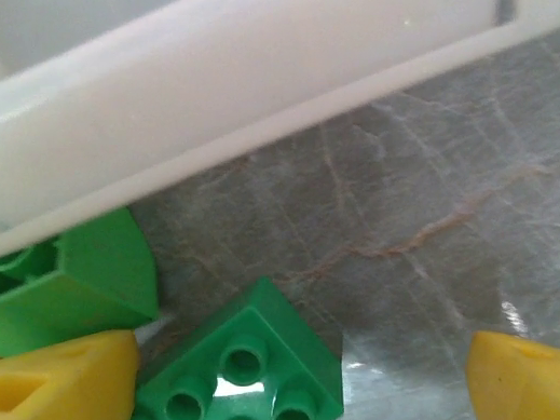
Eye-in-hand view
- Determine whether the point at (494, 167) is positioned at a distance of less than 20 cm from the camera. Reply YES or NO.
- YES
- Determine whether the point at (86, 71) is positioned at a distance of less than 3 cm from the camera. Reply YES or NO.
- NO
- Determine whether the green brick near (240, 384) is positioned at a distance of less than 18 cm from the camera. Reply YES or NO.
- YES
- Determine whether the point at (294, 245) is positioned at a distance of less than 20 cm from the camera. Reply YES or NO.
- YES
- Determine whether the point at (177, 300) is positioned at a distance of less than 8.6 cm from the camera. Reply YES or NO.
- NO
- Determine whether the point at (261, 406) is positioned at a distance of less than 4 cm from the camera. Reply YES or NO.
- NO
